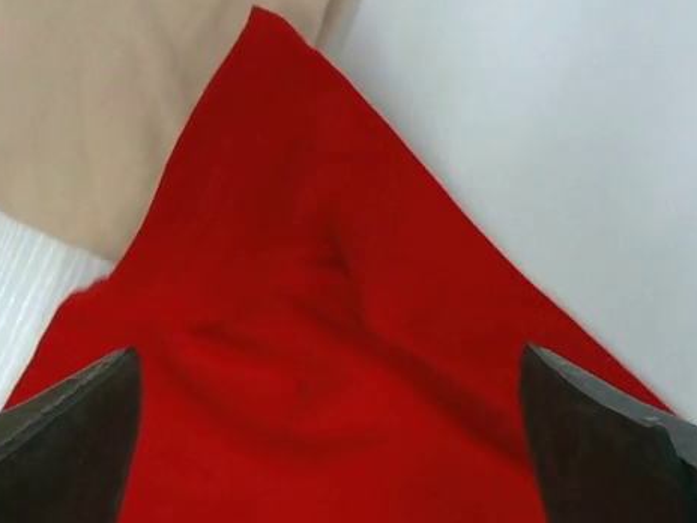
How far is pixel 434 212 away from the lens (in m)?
0.265

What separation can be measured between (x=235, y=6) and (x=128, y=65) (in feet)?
0.144

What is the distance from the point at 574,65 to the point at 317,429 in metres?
0.181

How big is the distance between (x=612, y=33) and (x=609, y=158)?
0.163 ft

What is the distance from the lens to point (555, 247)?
0.267 metres

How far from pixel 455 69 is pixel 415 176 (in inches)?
1.82

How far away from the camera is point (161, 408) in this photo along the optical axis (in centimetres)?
26.8

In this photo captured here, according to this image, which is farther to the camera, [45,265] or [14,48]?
[45,265]

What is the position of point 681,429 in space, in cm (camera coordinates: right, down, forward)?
(4.9, 2.5, 9.6)

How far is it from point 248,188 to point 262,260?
0.030 m

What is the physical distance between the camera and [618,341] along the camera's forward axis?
26.7cm

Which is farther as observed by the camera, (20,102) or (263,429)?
(263,429)

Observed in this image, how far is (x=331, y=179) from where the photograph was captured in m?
0.262

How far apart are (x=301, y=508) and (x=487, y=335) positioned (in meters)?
0.106

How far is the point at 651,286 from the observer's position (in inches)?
10.50

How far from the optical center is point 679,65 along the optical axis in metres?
0.265

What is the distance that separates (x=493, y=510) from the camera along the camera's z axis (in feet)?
0.879

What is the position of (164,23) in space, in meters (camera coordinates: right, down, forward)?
(-0.066, -0.085, 0.235)

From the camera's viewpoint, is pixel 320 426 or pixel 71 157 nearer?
pixel 71 157

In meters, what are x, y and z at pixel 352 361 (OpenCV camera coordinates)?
(0.001, 0.041, 0.267)

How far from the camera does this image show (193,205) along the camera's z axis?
253 millimetres
